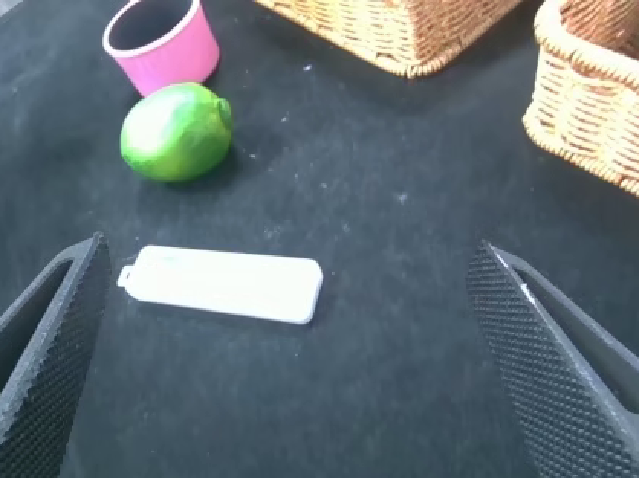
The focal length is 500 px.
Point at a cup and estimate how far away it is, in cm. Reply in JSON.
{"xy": [182, 60], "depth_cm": 40.0}
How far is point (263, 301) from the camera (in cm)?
28.7
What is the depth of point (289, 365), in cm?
27.1
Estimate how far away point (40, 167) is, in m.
0.450
